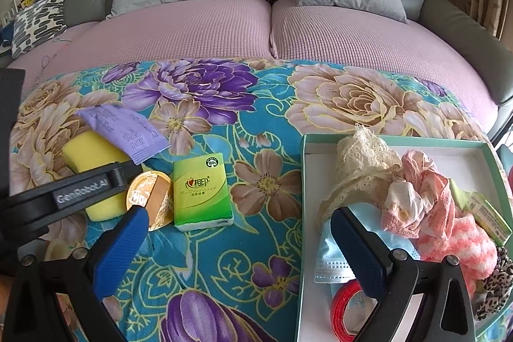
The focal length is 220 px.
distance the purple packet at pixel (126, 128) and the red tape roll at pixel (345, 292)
0.227 m
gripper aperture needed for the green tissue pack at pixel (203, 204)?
0.046 m
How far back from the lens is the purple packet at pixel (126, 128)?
0.187 m
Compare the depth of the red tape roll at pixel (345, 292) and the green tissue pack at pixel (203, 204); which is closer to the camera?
The red tape roll
